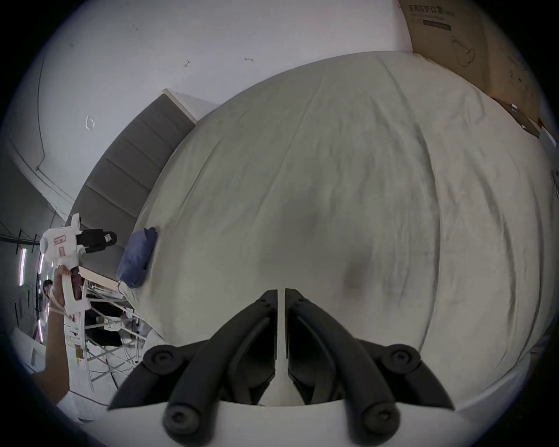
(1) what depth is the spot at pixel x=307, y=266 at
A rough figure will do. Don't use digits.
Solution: Seven inches
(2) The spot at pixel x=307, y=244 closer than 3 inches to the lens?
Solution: No
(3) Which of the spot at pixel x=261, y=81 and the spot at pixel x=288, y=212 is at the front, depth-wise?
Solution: The spot at pixel x=288, y=212
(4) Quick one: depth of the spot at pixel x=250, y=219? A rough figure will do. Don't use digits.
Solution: Nine inches
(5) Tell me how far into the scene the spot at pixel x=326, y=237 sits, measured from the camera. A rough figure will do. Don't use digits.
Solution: Seven inches
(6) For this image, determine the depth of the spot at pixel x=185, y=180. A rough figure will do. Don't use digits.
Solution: Seventeen inches
